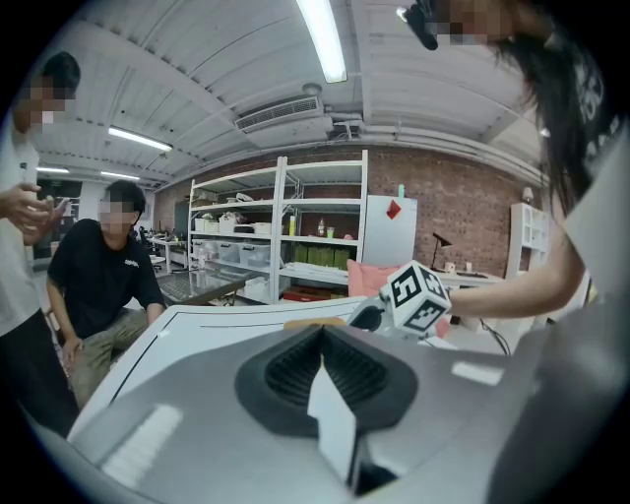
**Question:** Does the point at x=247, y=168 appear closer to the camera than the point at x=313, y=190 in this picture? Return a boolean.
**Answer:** false

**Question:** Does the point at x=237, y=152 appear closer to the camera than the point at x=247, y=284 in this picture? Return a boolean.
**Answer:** false

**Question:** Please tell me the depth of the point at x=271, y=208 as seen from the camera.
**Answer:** 218 cm

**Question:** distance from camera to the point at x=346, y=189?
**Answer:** 217 cm

